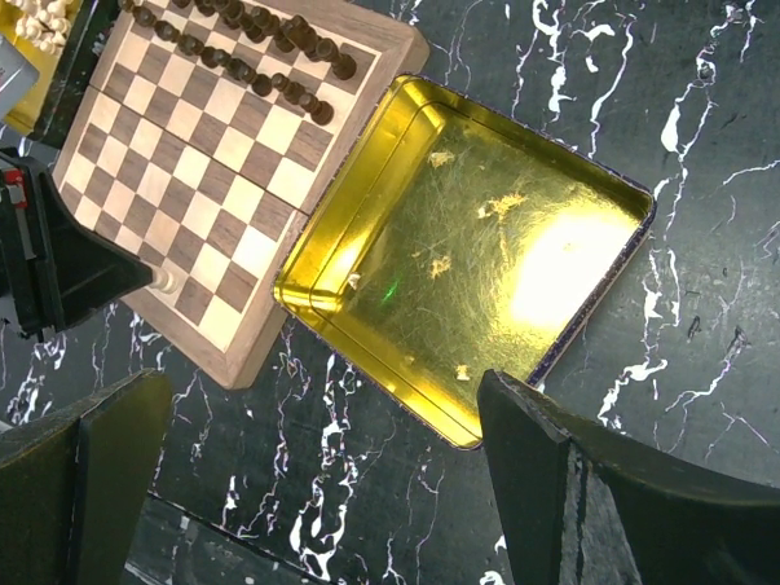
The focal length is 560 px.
Is the gold tray at pixel (475, 232) to the gripper's left or to its right?
Answer:
right
How far apart are the jaw tips and the board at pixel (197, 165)? I need it in cm. No need to be exact. Just the number.
Answer:
35
After going 61 centimetres forward, am I still short of the dark brown wooden chessmen at pixel (326, 52)? Write 1 for yes and 0 for no.
Answer:
0
aim check on the dark brown wooden chessmen at pixel (326, 52), tolerance 2 centimetres
Write 1 for yes and 0 for no.
Answer:
0
